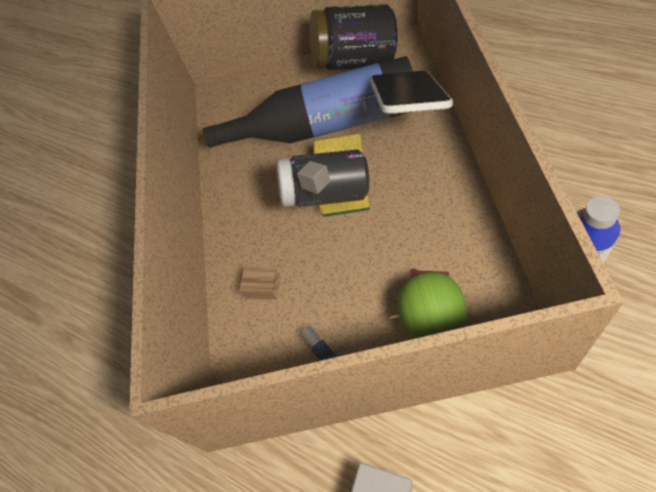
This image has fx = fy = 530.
Q1. How far is the bottle at 312,108 from where the picture was taken?
[1] 322.5 centimetres
[2] 194.8 centimetres
[3] 117.7 centimetres
[4] 71.1 centimetres
A1. [4] 71.1 centimetres

Q2. How far is it from the block at 314,177 over to the battery at 317,343?
[1] 38.6 centimetres
[2] 26.7 centimetres
[3] 55.7 centimetres
[4] 18.5 centimetres
A2. [4] 18.5 centimetres

Q3. Give the depth of the battery at 317,343 relative to the camera.
[1] 110.2 centimetres
[2] 59.0 centimetres
A3. [2] 59.0 centimetres

Q4. Is the gap between the camera and the block at 314,177 smaller than 20 centimetres?
[1] Yes
[2] No
A4. [2] No

Q5. Could you figure out which of the point at 310,146 and the jar at 340,174 is farther away?
[1] the jar at 340,174
[2] the point at 310,146
A5. [2] the point at 310,146

Q6. Please tell me the depth of the point at 394,277 as seen from the camera.
[1] 63.5 centimetres
[2] 164.7 centimetres
[3] 102.2 centimetres
[4] 39.4 centimetres
A6. [1] 63.5 centimetres

Q7. Tell me: the point at 620,382 or the point at 387,156, which is nearer the camera?
[1] the point at 387,156
[2] the point at 620,382
A7. [2] the point at 620,382

